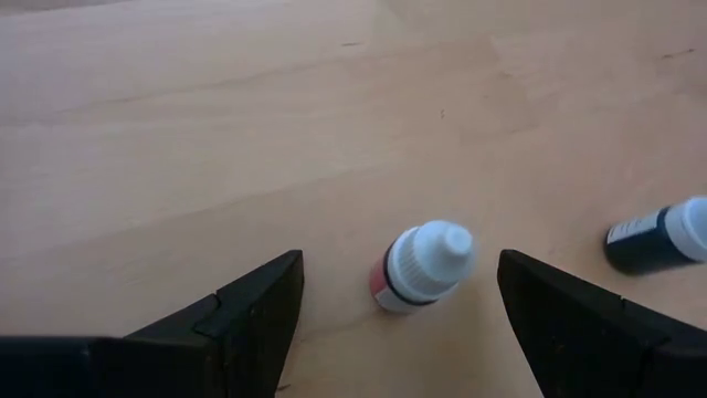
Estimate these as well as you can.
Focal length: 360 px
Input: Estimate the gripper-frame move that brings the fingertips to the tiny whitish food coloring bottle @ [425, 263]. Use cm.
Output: 0.5 cm right / 1.6 cm up / 2.8 cm back
